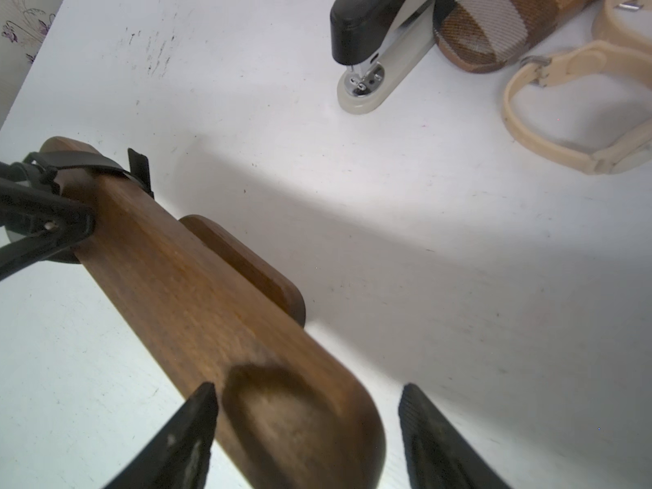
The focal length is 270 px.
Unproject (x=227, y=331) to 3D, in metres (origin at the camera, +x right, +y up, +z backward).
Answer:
(-0.035, -0.029, -0.095)

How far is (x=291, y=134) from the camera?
0.22m

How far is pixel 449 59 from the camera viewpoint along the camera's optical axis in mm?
184

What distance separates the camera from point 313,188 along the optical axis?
20.0 cm

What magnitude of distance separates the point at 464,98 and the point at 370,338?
15.5 centimetres

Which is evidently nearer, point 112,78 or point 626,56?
point 626,56

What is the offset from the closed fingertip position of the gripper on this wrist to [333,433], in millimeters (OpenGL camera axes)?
(9, 0, 17)

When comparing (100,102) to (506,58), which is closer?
(506,58)

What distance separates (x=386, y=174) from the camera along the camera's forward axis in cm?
18.7

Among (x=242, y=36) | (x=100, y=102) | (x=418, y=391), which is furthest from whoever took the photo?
(x=100, y=102)

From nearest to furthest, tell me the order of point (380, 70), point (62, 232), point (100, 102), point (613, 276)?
point (62, 232), point (613, 276), point (380, 70), point (100, 102)

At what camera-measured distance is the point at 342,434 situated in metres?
0.08

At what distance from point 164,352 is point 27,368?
267mm

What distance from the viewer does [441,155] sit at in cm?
18.1

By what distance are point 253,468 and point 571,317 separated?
0.16 m

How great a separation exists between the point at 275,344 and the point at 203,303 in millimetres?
34

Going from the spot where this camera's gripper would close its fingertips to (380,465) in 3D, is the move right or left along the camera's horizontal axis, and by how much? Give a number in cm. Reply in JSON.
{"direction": "right", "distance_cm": 2.4}

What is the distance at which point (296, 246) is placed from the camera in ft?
0.63

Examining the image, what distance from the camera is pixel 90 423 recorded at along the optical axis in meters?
0.21

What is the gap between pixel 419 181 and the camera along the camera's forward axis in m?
0.18

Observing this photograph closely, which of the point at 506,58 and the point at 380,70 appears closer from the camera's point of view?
the point at 506,58

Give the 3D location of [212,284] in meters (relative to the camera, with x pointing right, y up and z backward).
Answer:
(-0.044, -0.014, -0.101)

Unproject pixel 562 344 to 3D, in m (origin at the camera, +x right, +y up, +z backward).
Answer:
(0.115, -0.046, -0.145)

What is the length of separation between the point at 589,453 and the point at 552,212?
0.11 metres

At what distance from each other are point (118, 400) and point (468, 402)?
249 mm

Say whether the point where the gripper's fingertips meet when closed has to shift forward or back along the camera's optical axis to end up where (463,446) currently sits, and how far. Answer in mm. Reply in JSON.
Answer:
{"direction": "back", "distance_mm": 25}

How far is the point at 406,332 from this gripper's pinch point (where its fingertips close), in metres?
0.09
